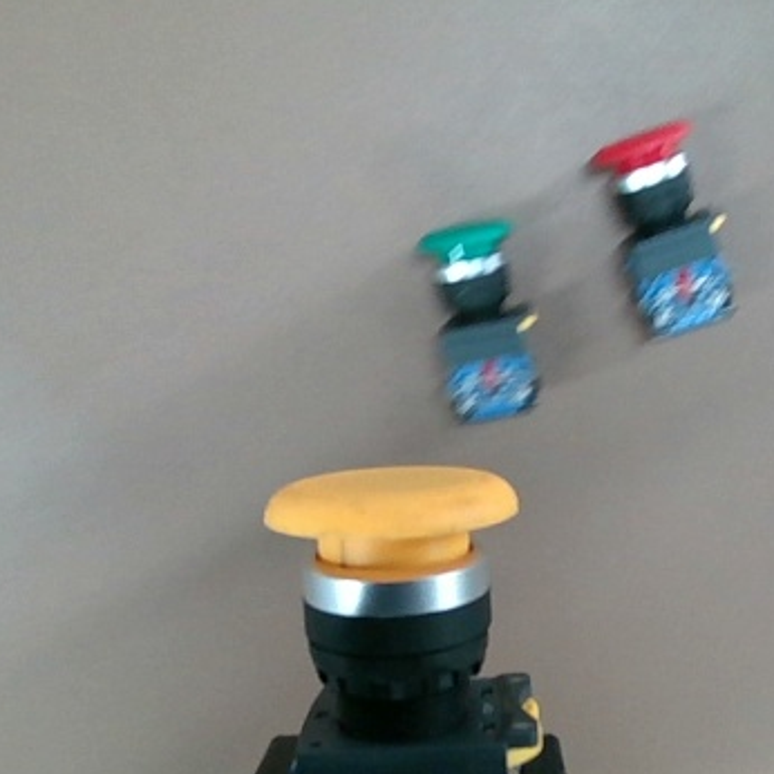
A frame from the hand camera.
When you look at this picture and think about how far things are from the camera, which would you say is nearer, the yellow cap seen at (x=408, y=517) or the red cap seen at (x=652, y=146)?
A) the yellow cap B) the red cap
A
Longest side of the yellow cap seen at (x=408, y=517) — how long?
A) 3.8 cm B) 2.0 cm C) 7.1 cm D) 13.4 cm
A
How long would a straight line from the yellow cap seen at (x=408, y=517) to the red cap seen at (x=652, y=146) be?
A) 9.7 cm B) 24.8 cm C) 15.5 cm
B
